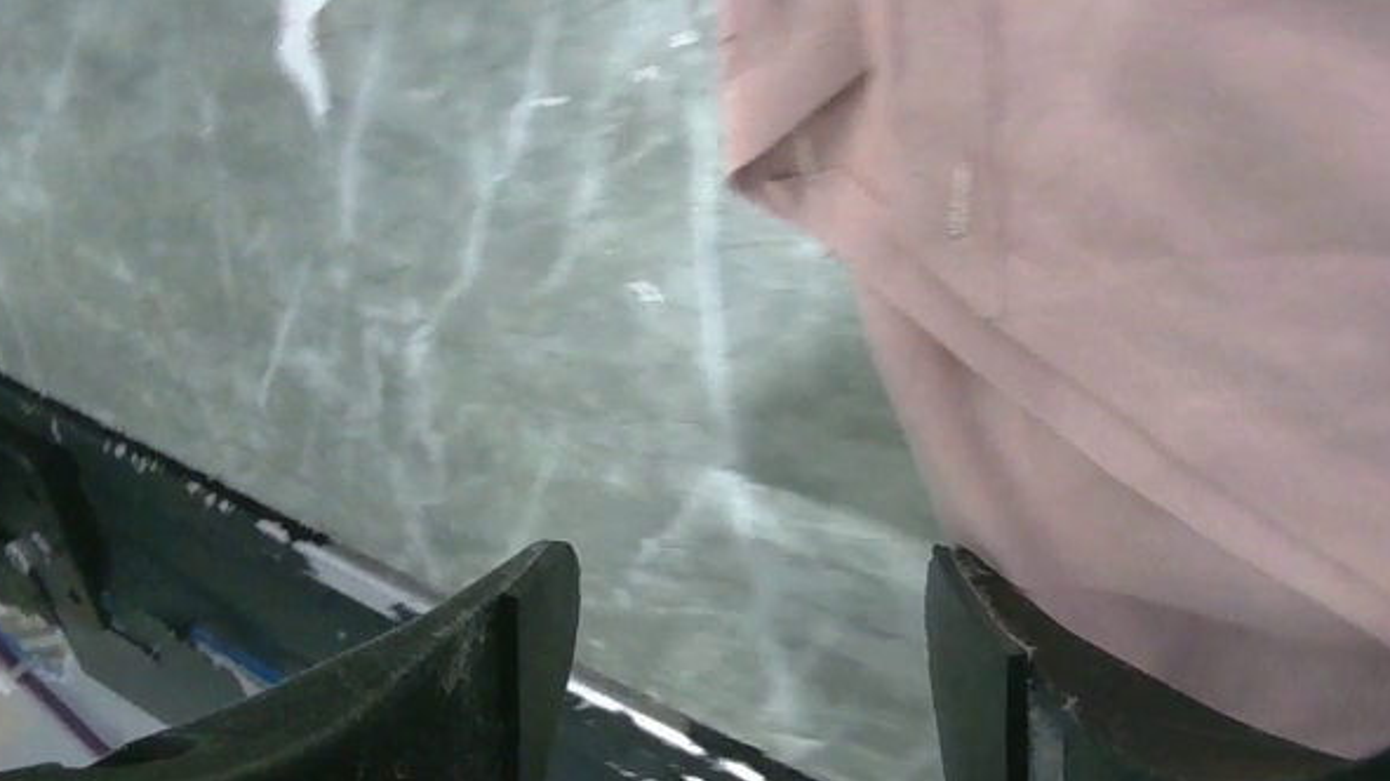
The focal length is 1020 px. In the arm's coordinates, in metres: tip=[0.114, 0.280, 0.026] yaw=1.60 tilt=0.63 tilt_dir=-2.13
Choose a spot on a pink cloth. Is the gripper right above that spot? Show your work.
Pink cloth: at (1275, 163)
Going straight down, the gripper lands at: (810, 513)
Gap right in the picture ≈ 0.055 m
Gap up in the picture ≈ 0.063 m
Picture right, in the arm's axes = (cos(yaw), sin(yaw)) = (cos(1.60), sin(1.60)) = (-0.029, 1.000)
Picture up, in the arm's axes = (-sin(yaw), cos(yaw)) = (-1.000, -0.029)
Move = gap right × picture right + gap up × picture up = 0.055 × (-0.029, 1.000) + 0.063 × (-1.000, -0.029) = (-0.065, 0.053) m
Target = tip + move = (0.114, 0.280) + (-0.065, 0.053) = (0.049, 0.333) m
Length of the move = √((-0.065)² + 0.053²) = 0.084 m
Lined up (within 0.02 m)? 0.084 ≥ 0.02, so no
